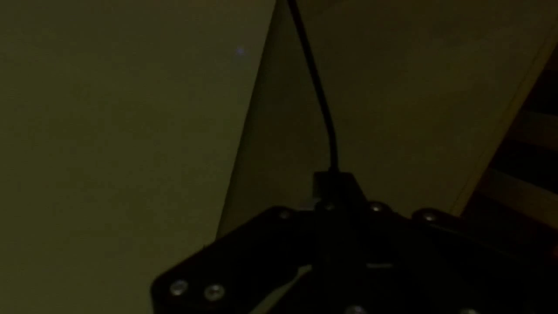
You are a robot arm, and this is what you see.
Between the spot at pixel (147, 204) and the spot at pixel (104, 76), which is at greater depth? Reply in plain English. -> Depth comparison of the spot at pixel (147, 204) and the spot at pixel (104, 76): the farther is the spot at pixel (147, 204).
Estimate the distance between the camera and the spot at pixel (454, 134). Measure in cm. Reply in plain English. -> The camera is separated from the spot at pixel (454, 134) by 20.6 cm.
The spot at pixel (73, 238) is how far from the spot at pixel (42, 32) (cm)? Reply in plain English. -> The spot at pixel (42, 32) and the spot at pixel (73, 238) are 13.2 cm apart.
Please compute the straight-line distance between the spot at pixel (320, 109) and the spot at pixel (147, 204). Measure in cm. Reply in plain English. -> The spot at pixel (320, 109) and the spot at pixel (147, 204) sit about 13.0 cm from each other.
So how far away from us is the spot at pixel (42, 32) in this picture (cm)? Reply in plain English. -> The picture puts the spot at pixel (42, 32) at a depth of 17.7 cm.
